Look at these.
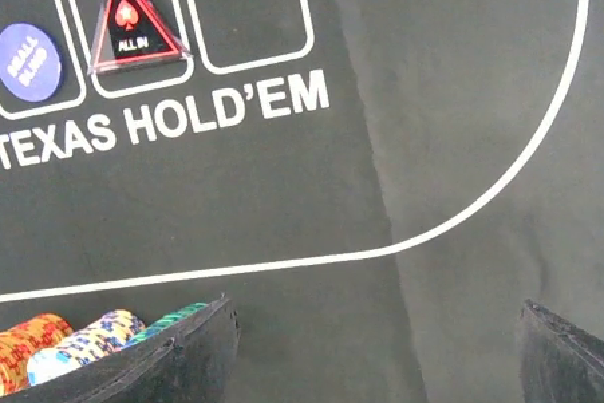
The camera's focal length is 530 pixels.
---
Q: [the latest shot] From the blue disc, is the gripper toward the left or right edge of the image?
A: right
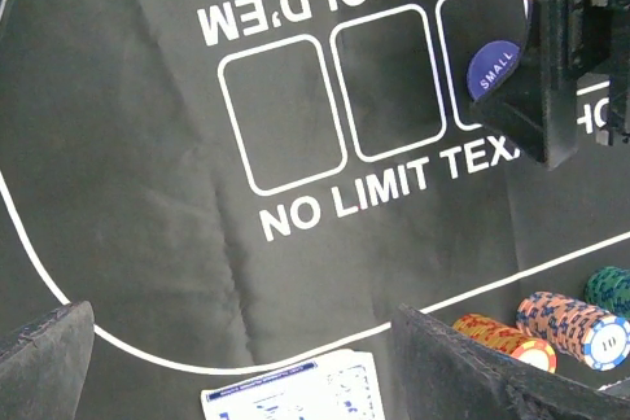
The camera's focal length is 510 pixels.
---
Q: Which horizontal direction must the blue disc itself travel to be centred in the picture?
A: left
